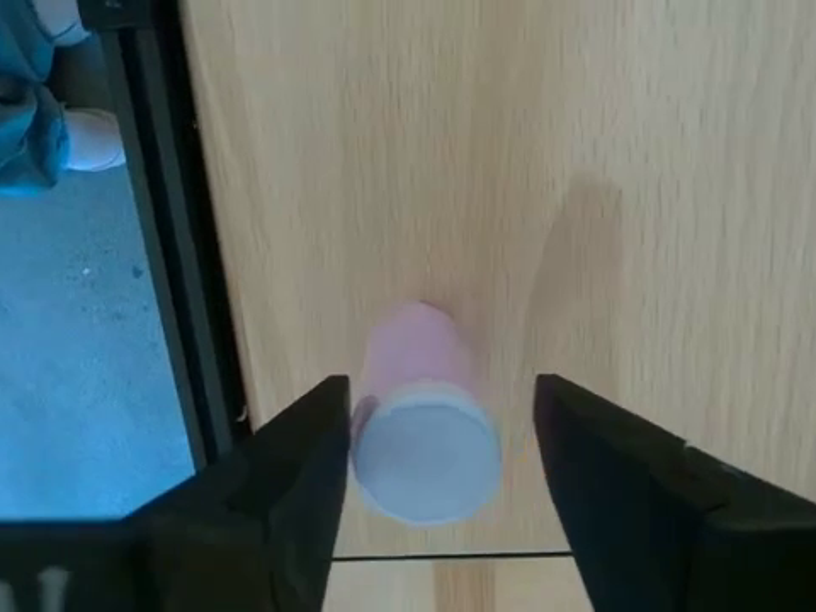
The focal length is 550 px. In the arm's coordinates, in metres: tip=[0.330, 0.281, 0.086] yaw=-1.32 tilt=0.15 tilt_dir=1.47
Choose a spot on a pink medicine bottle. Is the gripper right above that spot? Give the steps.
Pink medicine bottle: pixel (422, 417)
Where the gripper would land: (454, 396)
Gap right in the picture ≈ -0.004 m
Gap up in the picture ≈ 0.003 m
Picture right, in the arm's axes = (cos(yaw), sin(yaw)) = (cos(-1.32), sin(-1.32)) = (0.248, -0.969)
Picture up, in the arm's axes = (-sin(yaw), cos(yaw)) = (0.969, 0.248)
Move = gap right · picture right + gap up · picture up = -0.004 · (0.248, -0.969) + 0.003 · (0.969, 0.248) = (0.002, 0.005) m
Target = tip + move = (0.330, 0.281) + (0.002, 0.005) = (0.332, 0.286) m
Length of the move = √(0.002² + 0.005²) = 0.005 m
Lined up (within 0.02 m)? 0.005 < 0.02, so yes
